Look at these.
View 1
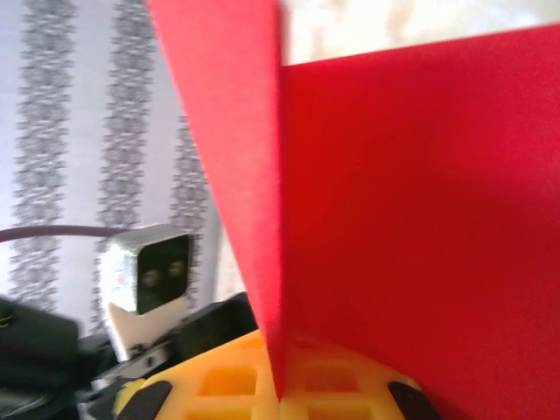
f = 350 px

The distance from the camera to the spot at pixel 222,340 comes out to 217 mm.
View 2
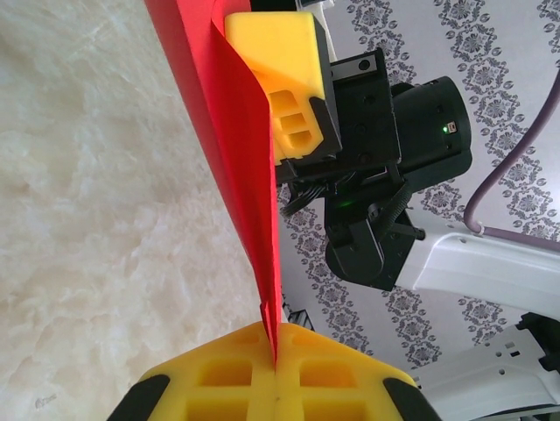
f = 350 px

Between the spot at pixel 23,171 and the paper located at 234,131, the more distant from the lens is the spot at pixel 23,171.
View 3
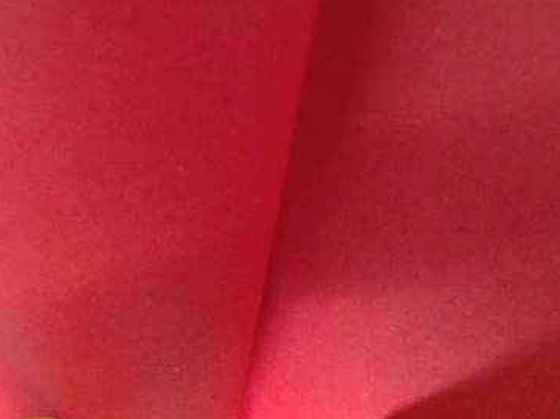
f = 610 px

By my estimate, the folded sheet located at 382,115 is 71 mm from the camera.
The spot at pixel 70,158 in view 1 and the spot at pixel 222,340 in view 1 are 584 mm apart.
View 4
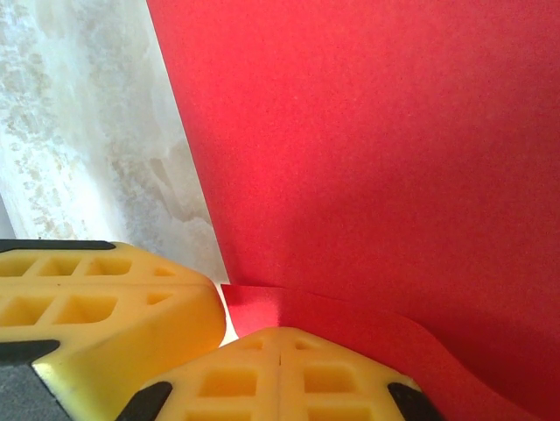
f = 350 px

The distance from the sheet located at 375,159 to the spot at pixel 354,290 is 26 mm.
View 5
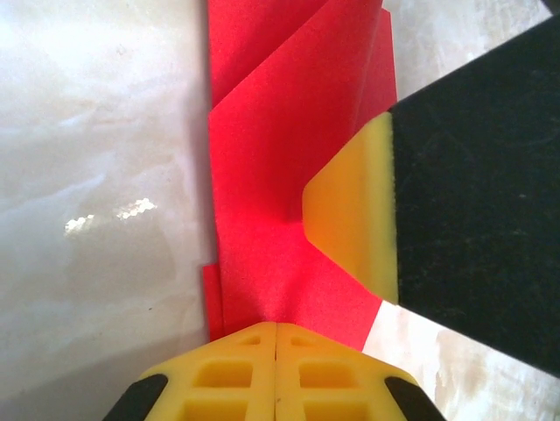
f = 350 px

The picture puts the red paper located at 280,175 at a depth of 101 mm.
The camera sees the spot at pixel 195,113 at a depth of 87 mm.
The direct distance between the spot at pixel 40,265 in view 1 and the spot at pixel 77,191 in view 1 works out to 172 mm.
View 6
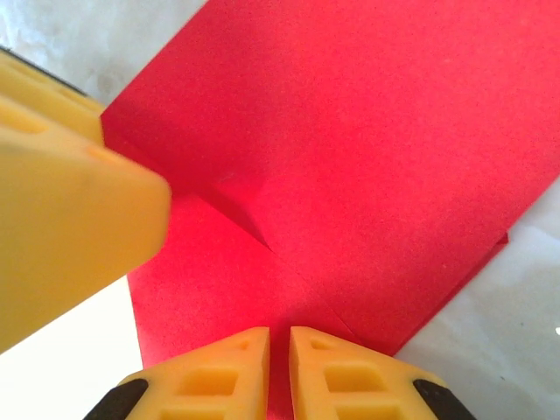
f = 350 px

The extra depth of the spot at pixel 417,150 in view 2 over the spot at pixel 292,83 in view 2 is 126 mm.
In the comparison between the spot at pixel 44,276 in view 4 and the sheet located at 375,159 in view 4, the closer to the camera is the sheet located at 375,159 in view 4.
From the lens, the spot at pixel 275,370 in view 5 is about 65 mm away.
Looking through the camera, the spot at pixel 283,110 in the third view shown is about 75 mm away.
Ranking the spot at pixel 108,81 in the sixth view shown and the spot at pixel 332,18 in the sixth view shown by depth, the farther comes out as the spot at pixel 108,81 in the sixth view shown.
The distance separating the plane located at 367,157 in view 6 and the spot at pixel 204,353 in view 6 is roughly 59 mm.
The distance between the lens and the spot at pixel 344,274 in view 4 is 67 mm.
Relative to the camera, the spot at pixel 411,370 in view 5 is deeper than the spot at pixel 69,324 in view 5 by 80 mm.
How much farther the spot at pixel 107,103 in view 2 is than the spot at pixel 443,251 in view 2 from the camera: 125 mm.
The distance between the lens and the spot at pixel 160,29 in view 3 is 75 mm.
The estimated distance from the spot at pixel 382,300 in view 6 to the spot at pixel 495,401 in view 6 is 31 mm.
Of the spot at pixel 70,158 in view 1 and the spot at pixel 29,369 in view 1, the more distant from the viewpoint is the spot at pixel 70,158 in view 1.
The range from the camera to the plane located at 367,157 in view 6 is 85 mm.
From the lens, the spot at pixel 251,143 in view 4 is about 76 mm away.
